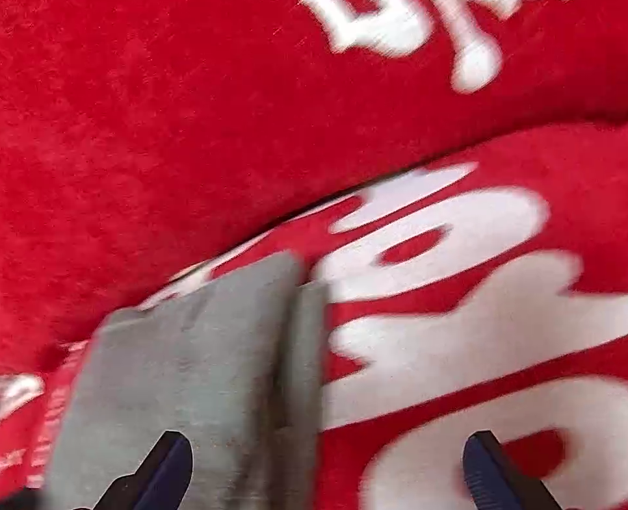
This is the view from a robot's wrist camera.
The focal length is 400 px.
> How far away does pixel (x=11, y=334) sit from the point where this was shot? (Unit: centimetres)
39.3
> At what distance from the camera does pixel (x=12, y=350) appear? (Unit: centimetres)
41.5
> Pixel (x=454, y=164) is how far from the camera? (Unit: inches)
10.4
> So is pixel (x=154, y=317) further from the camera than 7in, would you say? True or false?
True.
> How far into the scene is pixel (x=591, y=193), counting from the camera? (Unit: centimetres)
18.6
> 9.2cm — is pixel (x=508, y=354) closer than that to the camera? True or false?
False.
